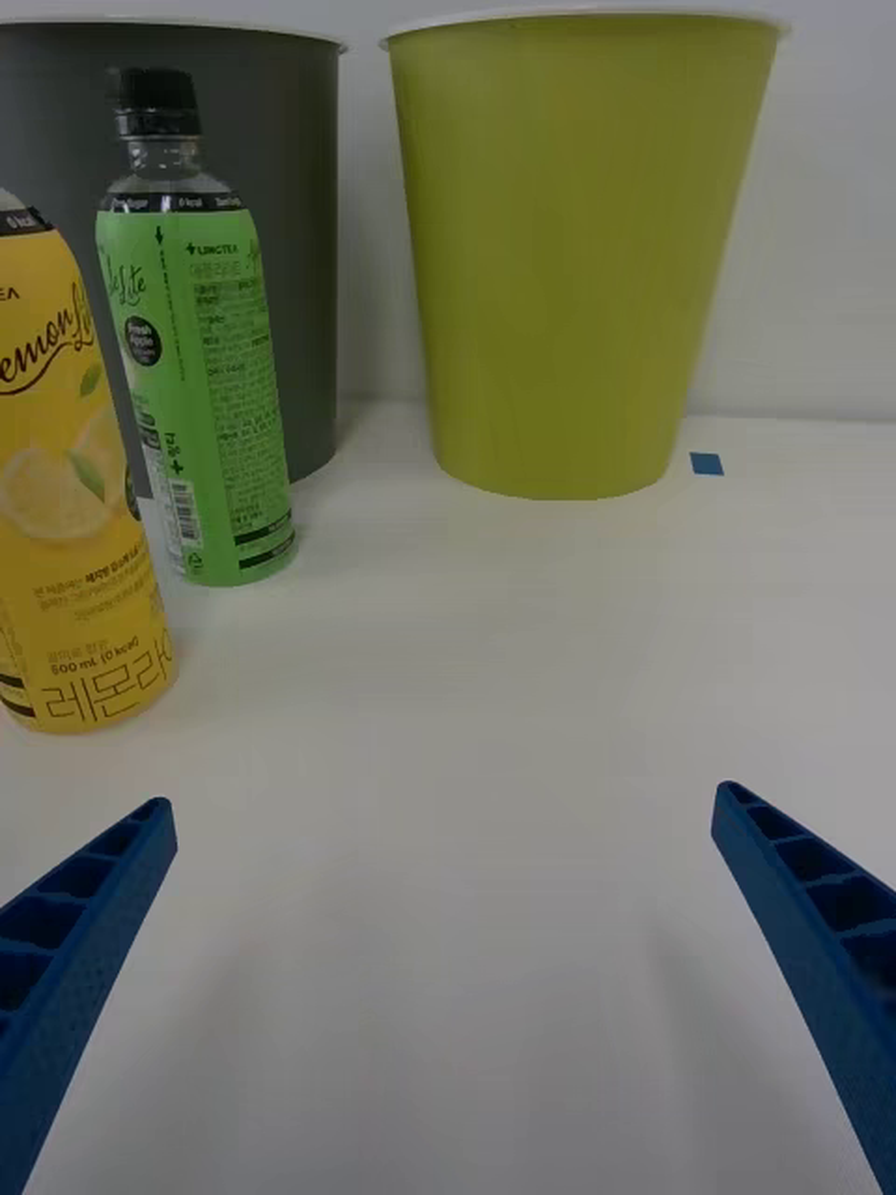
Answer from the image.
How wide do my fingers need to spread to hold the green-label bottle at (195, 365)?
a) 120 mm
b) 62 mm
b

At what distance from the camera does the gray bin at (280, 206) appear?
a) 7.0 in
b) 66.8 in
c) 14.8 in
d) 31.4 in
c

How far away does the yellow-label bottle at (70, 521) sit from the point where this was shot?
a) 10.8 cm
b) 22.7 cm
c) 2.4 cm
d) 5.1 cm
b

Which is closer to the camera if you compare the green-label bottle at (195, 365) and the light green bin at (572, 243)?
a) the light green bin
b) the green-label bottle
b

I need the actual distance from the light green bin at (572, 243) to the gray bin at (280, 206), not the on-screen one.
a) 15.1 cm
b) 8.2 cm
a

